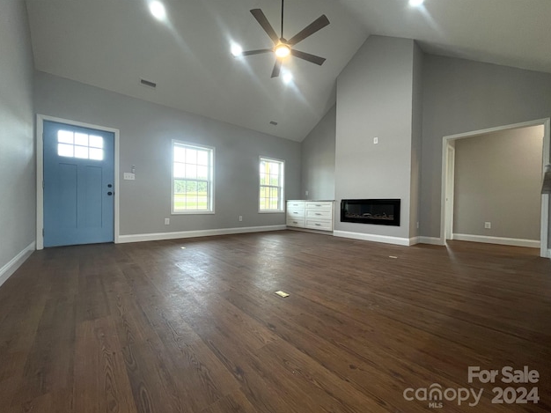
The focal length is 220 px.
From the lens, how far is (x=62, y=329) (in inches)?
51.9

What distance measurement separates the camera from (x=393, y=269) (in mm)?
2592

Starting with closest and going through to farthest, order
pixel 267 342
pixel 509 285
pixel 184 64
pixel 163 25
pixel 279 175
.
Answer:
pixel 267 342, pixel 509 285, pixel 163 25, pixel 184 64, pixel 279 175

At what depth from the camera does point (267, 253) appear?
3.43 m

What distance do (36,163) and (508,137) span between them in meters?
8.42

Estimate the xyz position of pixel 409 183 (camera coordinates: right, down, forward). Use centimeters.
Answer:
(253, -43, 409)

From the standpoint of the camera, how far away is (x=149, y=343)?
118 centimetres

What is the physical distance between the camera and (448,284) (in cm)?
209

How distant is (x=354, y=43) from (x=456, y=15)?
2.06 metres

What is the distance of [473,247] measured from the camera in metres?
4.05

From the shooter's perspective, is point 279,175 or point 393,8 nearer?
point 393,8

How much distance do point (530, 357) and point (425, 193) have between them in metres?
3.96

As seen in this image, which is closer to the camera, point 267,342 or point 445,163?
point 267,342

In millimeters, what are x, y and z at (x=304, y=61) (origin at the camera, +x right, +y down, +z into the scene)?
(604, -3066, 4610)

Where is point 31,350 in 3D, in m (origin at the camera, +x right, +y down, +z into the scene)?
(-1.26, 0.74, 1.13)

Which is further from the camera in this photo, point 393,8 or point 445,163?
point 445,163

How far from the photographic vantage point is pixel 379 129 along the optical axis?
4484mm

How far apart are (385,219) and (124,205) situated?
5.12 metres

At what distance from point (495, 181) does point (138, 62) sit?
717 centimetres

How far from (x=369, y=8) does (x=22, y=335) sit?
227 inches

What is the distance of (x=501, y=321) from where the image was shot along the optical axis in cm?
142

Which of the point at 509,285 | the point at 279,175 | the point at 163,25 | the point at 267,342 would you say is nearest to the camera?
the point at 267,342

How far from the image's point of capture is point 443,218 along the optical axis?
422 cm
